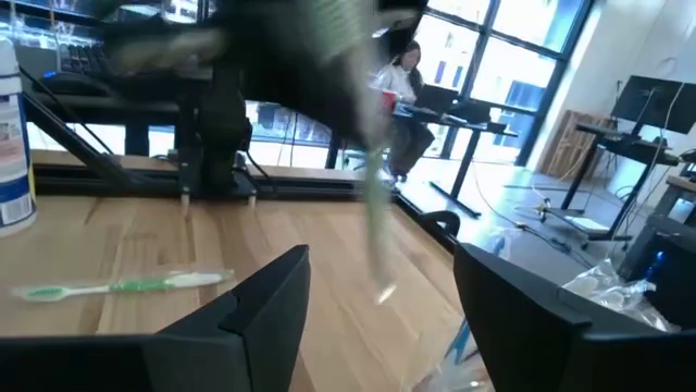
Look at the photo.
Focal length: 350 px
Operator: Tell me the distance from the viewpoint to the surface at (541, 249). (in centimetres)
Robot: ~269.0 cm
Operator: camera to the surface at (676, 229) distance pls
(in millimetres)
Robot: ~2333 mm
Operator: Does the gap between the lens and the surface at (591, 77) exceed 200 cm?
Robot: yes
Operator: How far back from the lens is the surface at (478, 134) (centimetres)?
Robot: ~309.6 cm
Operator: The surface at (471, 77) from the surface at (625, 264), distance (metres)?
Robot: ~2.429 m
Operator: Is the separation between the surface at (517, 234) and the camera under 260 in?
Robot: yes
